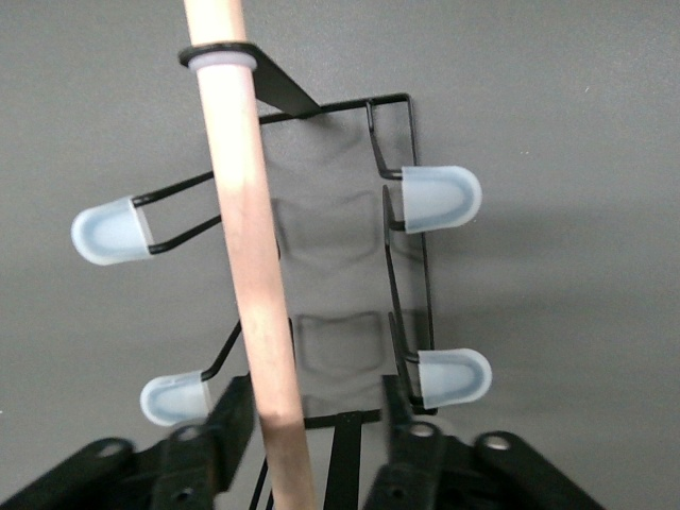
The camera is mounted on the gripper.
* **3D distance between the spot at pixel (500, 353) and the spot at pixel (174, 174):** 266 millimeters
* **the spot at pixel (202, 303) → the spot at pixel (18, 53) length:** 205 millimeters
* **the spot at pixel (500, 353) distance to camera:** 302 millimeters
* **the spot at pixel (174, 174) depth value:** 284 millimeters
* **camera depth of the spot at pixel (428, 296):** 295 millimeters
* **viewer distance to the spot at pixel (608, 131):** 264 millimeters
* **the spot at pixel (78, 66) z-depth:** 271 millimeters
